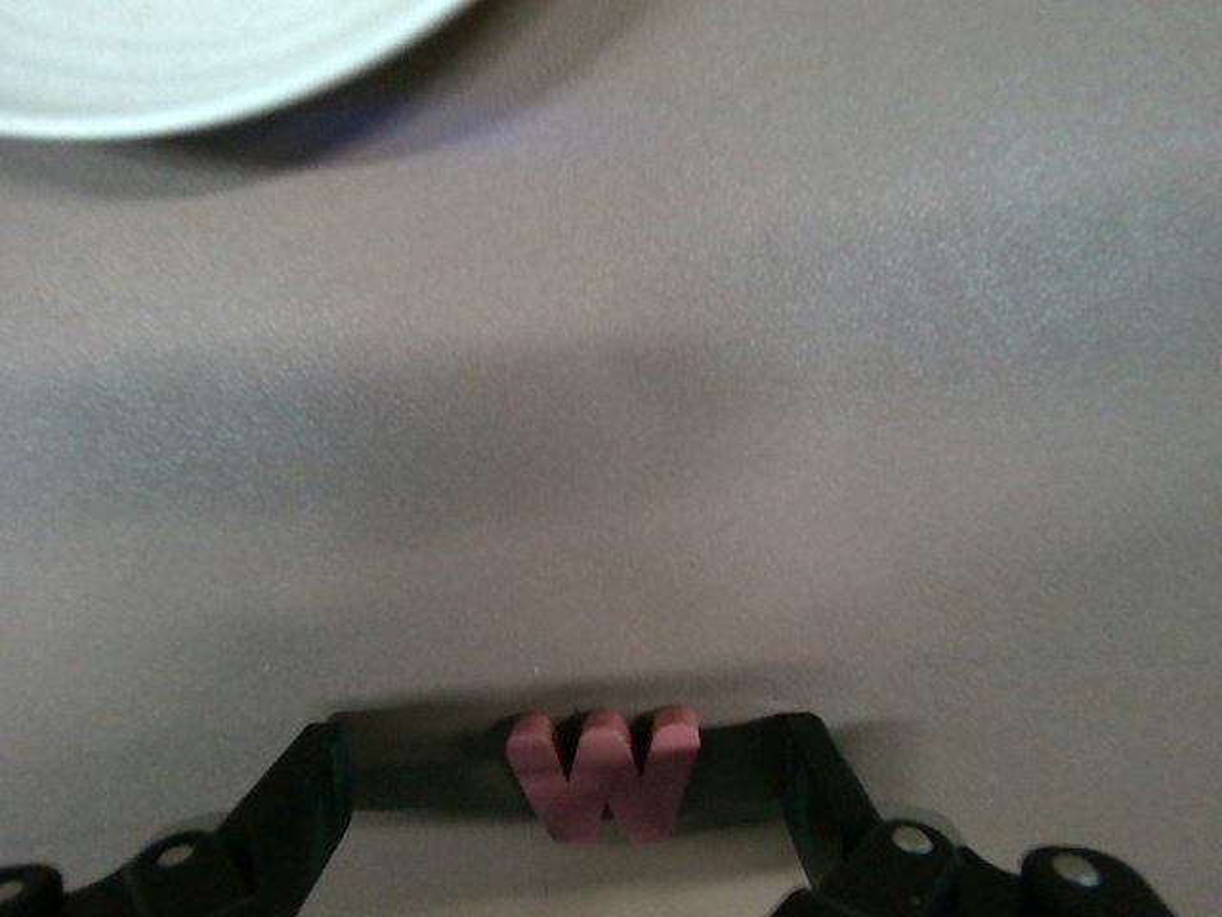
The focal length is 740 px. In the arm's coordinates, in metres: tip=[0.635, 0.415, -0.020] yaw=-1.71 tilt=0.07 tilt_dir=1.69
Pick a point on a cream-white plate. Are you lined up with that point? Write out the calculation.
Cream-white plate: pixel (191, 77)
Spot straight below the gripper: (566, 730)
Offset right in the image ≈ -0.053 m
Offset up in the image ≈ 0.127 m
Image right, in the arm's axes = (cos(yaw), sin(yaw)) = (cos(-1.71), sin(-1.71)) = (-0.139, -0.990)
Image up, in the arm's axes = (-sin(yaw), cos(yaw)) = (0.990, -0.139)
Move = offset right * image right + offset up * image up = -0.053 * (-0.139, -0.990) + 0.127 * (0.990, -0.139) = (0.133, 0.035) m
New position = tip + move = (0.635, 0.415) + (0.133, 0.035) = (0.768, 0.450) m
Length of the move = sqrt(0.133^2 + 0.035^2) = 0.138 m
Lined up (within 0.02 m)? 0.138 >= 0.02, so no
